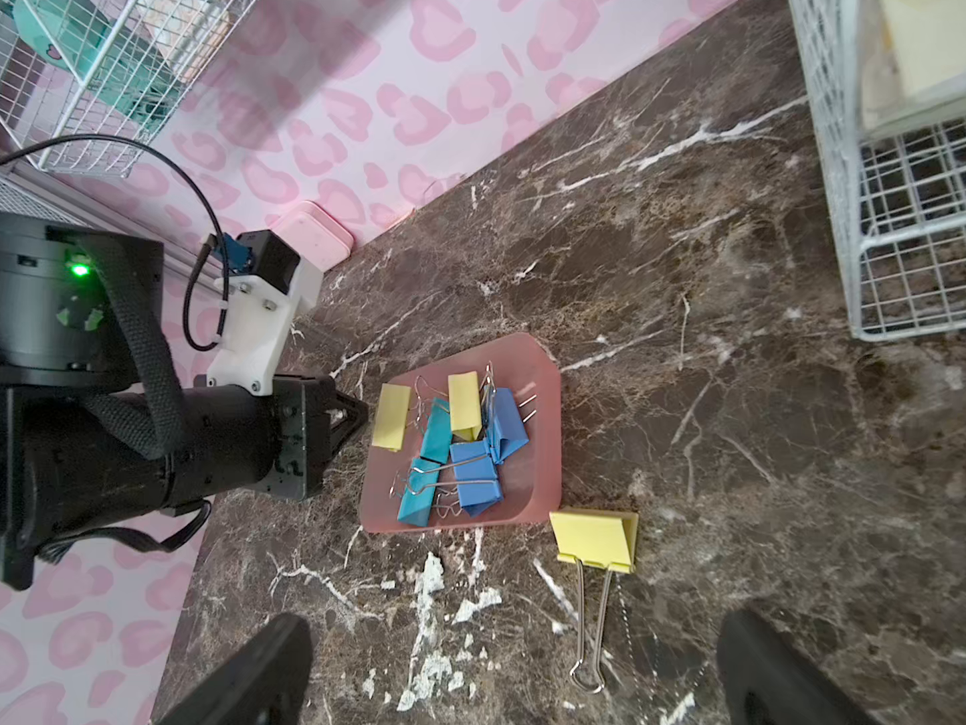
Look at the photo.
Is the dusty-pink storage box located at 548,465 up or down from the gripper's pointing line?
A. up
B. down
B
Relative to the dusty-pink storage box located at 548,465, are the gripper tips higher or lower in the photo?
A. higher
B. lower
B
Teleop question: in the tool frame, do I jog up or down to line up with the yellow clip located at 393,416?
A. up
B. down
B
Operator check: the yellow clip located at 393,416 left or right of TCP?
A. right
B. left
B
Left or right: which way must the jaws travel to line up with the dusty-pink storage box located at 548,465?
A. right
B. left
A
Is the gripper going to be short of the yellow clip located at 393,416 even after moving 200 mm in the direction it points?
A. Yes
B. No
A
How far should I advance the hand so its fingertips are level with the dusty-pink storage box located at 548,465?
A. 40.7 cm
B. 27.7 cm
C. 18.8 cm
C
